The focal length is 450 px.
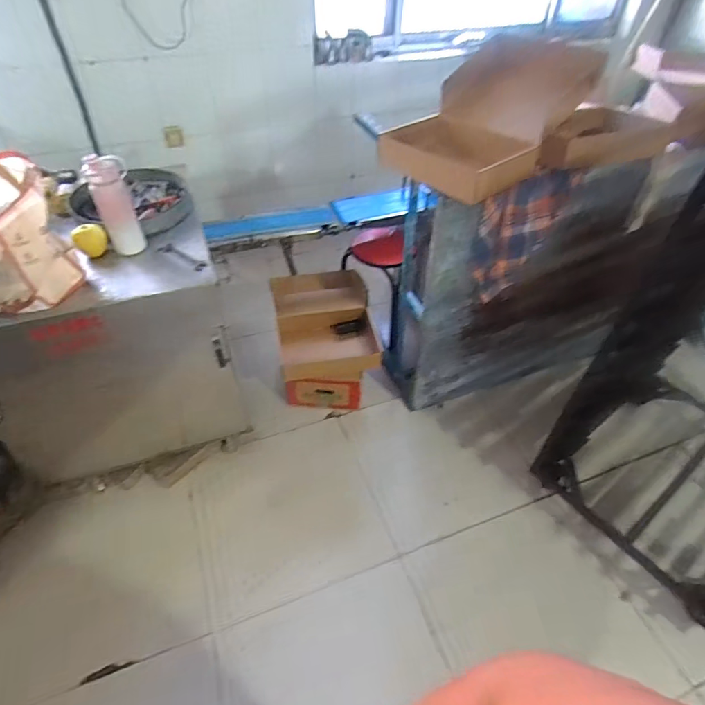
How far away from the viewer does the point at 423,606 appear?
1360 millimetres

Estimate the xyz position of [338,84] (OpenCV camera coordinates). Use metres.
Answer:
(-0.072, -1.426, 2.378)

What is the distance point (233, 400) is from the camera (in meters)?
1.739

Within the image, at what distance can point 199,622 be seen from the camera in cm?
130.4

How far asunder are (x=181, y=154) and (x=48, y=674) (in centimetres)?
210.8

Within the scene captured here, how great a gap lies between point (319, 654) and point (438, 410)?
3.217 ft

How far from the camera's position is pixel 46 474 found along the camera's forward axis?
1.433 m

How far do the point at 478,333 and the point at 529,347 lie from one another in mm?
292

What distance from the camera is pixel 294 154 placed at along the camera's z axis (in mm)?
2568

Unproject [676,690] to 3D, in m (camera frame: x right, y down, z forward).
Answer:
(0.860, 0.895, 1.183)

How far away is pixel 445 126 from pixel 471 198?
39.7 cm

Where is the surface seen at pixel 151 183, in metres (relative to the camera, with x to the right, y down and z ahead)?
(-0.685, -0.574, 1.520)

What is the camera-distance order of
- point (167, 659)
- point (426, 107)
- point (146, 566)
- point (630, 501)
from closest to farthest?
point (167, 659), point (146, 566), point (630, 501), point (426, 107)

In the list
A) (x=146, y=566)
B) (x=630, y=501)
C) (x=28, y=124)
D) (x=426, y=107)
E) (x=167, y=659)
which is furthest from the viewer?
(x=426, y=107)

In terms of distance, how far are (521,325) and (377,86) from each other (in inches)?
63.85

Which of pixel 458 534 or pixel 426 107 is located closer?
pixel 458 534

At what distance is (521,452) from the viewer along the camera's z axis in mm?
1831

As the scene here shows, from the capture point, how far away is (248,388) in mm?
1767

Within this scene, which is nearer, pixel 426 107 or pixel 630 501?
pixel 630 501

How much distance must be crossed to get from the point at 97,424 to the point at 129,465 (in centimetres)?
18.7

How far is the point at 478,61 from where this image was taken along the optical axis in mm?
1254

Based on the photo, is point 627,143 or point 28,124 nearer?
point 627,143

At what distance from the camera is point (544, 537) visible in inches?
57.77
